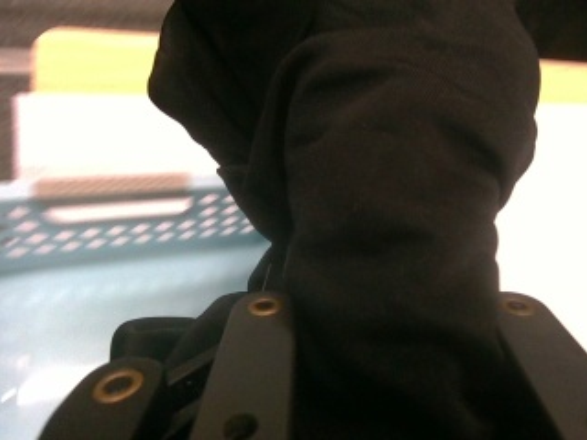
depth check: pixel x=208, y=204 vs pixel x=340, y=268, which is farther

Looks like pixel x=208, y=204.

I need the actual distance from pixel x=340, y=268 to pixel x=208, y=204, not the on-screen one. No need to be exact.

It comes to 21 cm.

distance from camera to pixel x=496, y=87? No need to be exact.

Close to 7 cm.

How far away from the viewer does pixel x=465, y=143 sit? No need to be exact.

Roughly 7 cm from the viewpoint.

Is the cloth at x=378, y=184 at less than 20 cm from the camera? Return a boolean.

true

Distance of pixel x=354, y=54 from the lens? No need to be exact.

Around 7 cm.

